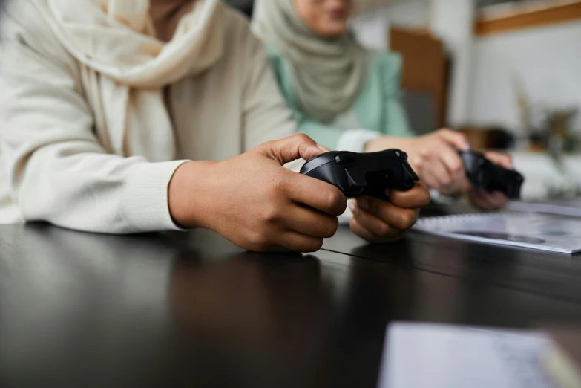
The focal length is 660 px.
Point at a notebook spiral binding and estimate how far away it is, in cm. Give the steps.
Position in the image: (466, 217)
Endpoints: (417, 221), (530, 212)
Span in the image = √((530 − 417)² + (221 − 212)²) = 113 px
Real span ≈ 17.5 cm
Distance = focal length × real span / span in the image = 660 × 17.5 / 113 = 102.2 cm
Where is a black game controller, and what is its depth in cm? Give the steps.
Position in the image: (363, 172)
Endpoints: (300, 169), (416, 175)
Span in the image = √((416 − 300)² + (175 − 169)²) = 116 px
Real span ≈ 12.3 cm
Distance = focal length × real span / span in the image = 660 × 12.3 / 116 = 70.0 cm
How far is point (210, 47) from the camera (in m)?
1.123
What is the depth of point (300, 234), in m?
0.706
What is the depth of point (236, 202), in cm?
69.7
